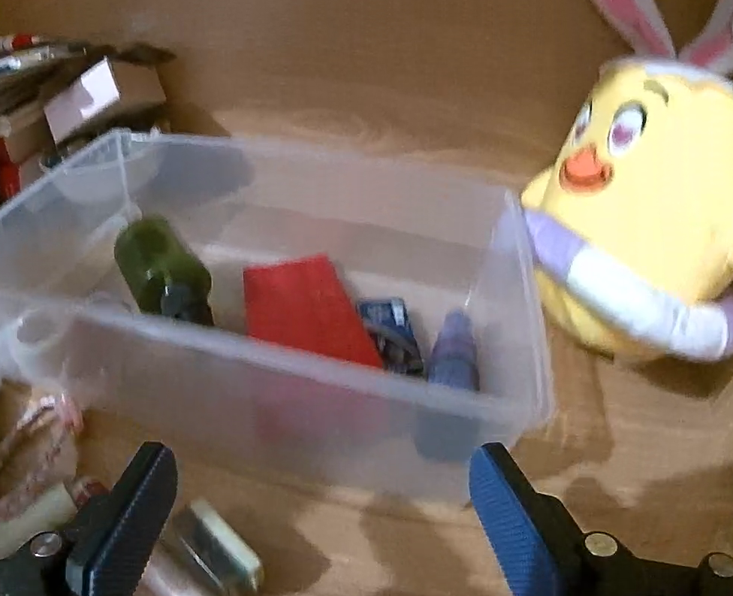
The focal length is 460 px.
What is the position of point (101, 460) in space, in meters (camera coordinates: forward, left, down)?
(0.171, 0.116, 0.070)

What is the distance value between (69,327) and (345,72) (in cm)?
26.2

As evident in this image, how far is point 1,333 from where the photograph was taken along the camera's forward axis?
0.532 feet

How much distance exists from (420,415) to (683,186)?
166 mm

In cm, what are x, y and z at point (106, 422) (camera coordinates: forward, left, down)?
(18.7, 12.1, 5.7)

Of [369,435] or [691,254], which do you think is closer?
[369,435]

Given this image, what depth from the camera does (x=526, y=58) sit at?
0.930ft

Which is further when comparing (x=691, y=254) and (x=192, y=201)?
(x=192, y=201)

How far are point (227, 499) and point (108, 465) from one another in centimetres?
5.7

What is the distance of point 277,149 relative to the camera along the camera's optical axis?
0.839 ft

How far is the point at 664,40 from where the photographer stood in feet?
0.69

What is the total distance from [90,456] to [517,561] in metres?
0.18

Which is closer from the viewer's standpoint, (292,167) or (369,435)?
(369,435)

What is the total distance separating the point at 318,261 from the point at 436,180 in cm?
8.8

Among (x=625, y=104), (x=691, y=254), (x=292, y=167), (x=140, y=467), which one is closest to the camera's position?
(x=140, y=467)

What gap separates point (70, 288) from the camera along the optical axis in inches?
9.37

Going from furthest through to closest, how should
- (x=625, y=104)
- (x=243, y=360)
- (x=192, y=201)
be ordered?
(x=192, y=201), (x=625, y=104), (x=243, y=360)

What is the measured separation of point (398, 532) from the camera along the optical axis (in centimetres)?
16.7

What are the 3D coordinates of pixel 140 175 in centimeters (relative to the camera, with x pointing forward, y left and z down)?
(27.8, 14.9, -8.5)

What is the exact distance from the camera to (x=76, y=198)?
0.778 feet

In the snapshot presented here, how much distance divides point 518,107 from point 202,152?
22.1cm

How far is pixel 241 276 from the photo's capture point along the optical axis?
0.28m

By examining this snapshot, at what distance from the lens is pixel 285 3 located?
0.938ft
